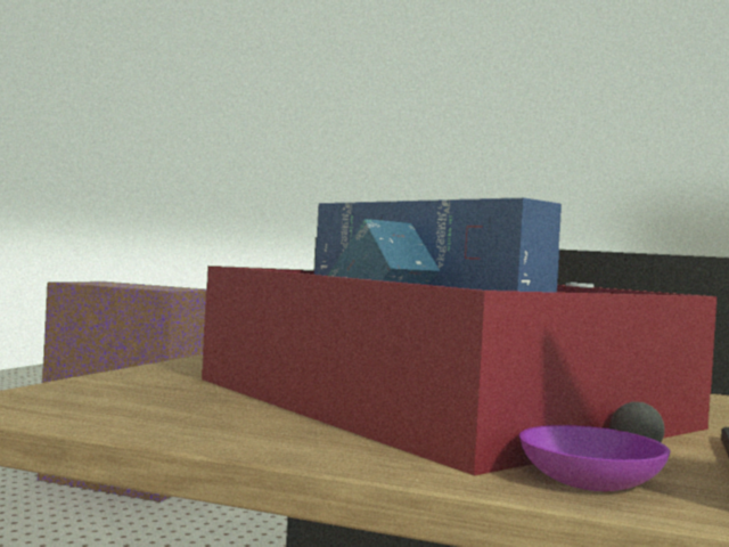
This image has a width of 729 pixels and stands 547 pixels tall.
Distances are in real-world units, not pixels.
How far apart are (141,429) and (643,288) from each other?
0.813 metres

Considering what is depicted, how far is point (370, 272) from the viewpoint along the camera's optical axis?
0.681 metres

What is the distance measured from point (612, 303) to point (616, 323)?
1.7cm

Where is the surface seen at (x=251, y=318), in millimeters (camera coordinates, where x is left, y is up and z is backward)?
(107, -43, -731)

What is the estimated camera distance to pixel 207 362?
80.0cm

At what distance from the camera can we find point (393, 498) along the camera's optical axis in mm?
462

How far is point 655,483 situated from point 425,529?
159 millimetres

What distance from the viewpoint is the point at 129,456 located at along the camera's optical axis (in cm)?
53.1

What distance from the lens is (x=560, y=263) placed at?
1.180 m

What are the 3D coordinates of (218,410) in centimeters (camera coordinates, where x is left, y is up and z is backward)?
(12.4, -11.7, -65.9)

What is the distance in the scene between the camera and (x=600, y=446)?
0.526 metres

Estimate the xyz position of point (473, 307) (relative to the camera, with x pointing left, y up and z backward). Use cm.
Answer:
(-7.1, -2.2, -49.7)

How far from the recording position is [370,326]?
58.4cm

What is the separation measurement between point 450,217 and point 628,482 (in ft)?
0.995

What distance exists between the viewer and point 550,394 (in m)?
0.535

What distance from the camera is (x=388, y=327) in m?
0.566

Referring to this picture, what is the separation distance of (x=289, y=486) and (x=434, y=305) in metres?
0.153

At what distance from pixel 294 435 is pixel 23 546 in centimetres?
238.0
